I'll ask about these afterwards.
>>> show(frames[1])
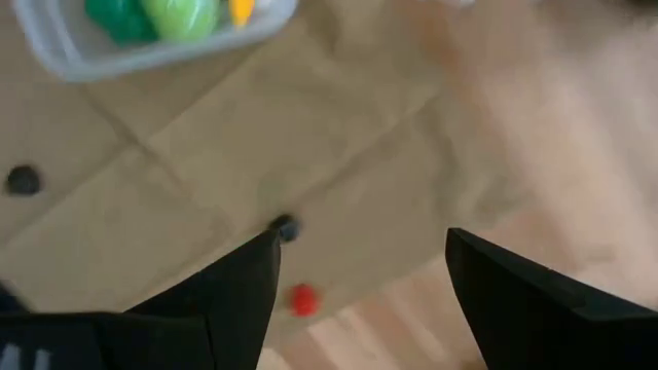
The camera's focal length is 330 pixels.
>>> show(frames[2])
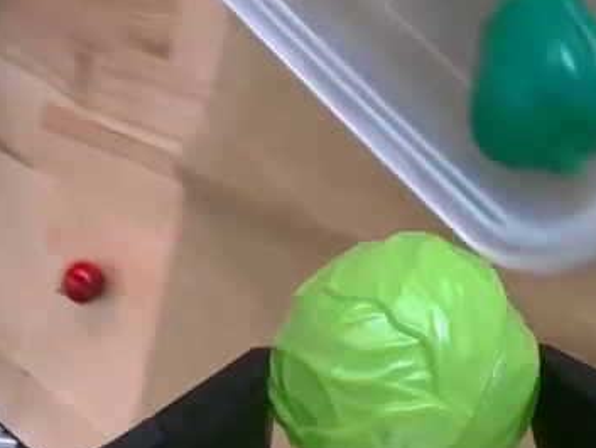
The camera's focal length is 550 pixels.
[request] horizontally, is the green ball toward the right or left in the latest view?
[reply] Right
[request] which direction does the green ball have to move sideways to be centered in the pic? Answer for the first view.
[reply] Right
